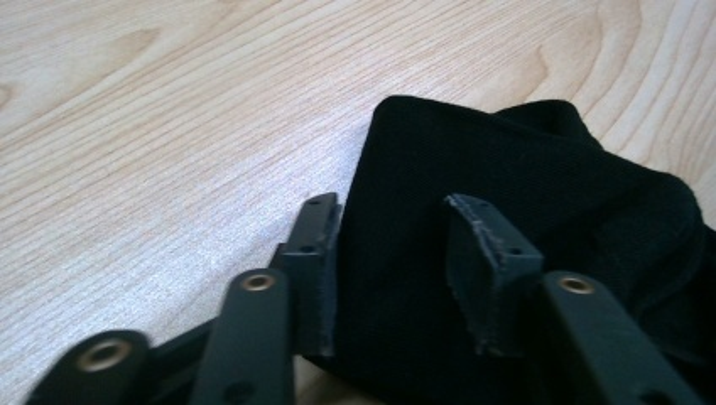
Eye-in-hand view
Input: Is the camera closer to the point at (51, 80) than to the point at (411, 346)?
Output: No.
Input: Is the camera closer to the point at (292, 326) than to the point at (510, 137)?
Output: Yes.
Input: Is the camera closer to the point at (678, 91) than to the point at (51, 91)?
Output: No.
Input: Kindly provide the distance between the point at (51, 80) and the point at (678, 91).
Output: 0.255 m.
